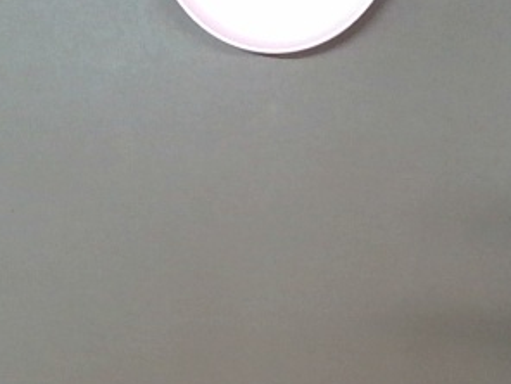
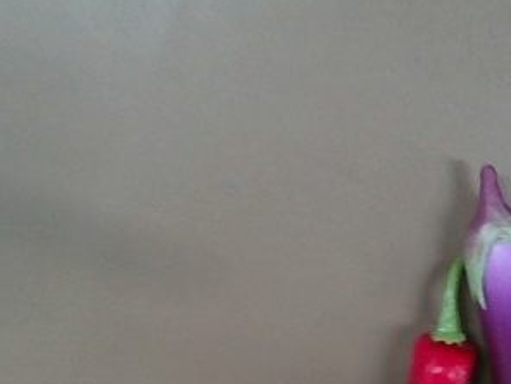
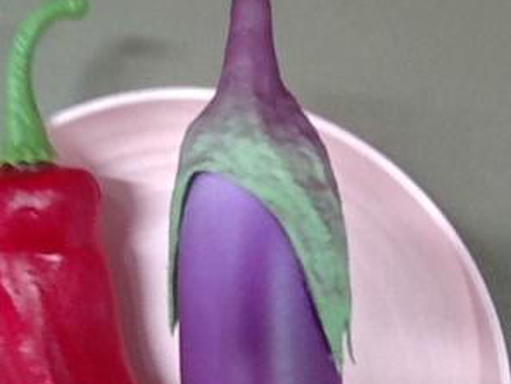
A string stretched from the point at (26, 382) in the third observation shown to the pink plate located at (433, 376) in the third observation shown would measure 0.122 m.
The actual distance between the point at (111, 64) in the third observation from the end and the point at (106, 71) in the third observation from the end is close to 0.008 m.
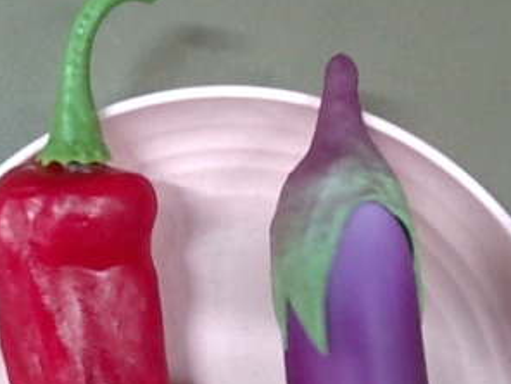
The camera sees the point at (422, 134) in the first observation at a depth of 0.587 m.
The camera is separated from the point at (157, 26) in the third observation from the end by 0.382 m.
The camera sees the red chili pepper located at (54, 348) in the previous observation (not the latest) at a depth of 0.190 m.
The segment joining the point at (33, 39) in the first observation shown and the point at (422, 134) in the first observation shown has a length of 0.353 m.
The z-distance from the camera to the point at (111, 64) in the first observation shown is 0.620 m.
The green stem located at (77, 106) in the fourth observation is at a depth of 0.173 m.
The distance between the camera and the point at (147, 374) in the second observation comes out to 0.405 m.
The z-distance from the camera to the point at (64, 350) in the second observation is 0.412 m.
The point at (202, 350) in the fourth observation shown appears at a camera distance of 0.200 m.
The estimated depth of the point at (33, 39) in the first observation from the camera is 0.628 m.
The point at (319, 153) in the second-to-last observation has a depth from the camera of 0.124 m.
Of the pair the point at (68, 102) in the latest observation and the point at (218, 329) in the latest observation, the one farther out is the point at (218, 329) in the latest observation.
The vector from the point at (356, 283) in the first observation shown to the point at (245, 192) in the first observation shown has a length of 0.131 m.
